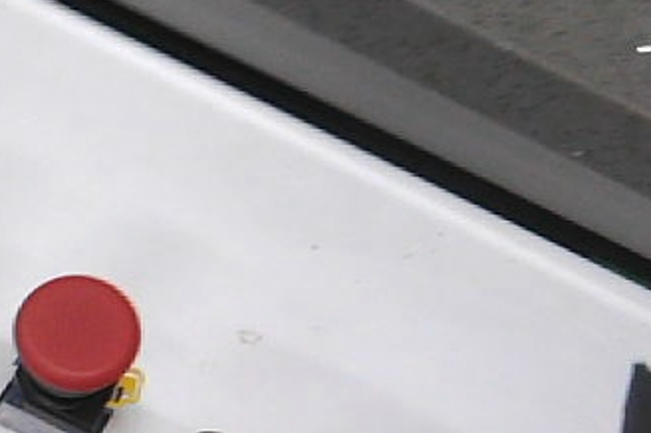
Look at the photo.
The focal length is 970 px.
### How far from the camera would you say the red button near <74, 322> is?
296 millimeters

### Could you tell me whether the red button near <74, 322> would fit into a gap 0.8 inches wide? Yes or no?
no

